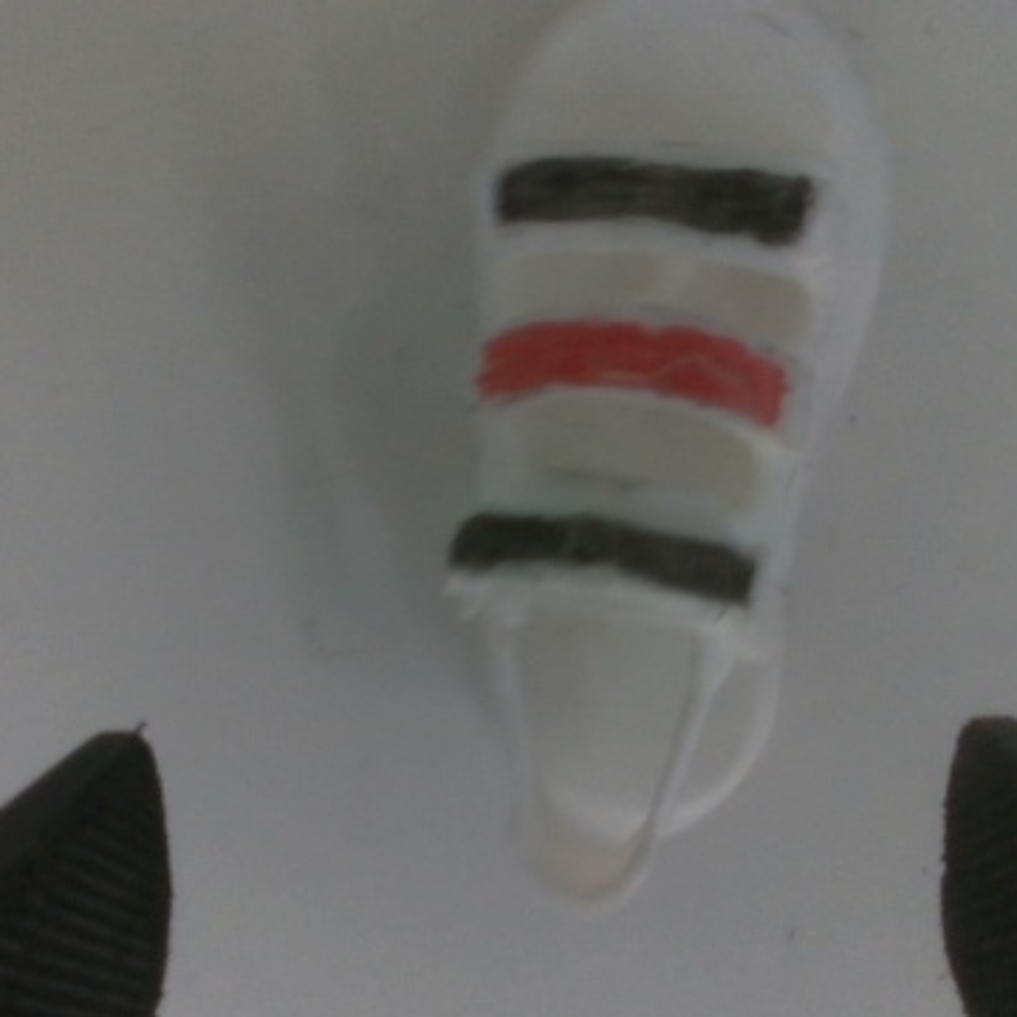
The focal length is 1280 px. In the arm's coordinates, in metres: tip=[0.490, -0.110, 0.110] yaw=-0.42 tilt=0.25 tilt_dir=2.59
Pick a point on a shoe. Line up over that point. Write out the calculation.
Shoe: pixel (639, 425)
Going straight down, the gripper lands at: (631, 638)
Error right in the image: about 0.000 m
Error up in the image: about 0.026 m
Image right, in the arm's axes = (cos(yaw), sin(yaw)) = (cos(-0.42), sin(-0.42)) = (0.913, -0.408)
Image up, in the arm's axes = (-sin(yaw), cos(yaw)) = (0.408, 0.913)
Move = error right * image right + error up * image up = 0.000 * (0.913, -0.408) + 0.026 * (0.408, 0.913) = (0.011, 0.024) m
Goal = tip + move = (0.490, -0.110) + (0.011, 0.024) = (0.501, -0.086) m
Distance to move = sqrt(0.011^2 + 0.024^2) = 0.026 m
Lined up already (within 0.02 m)? 0.026 >= 0.02, so no
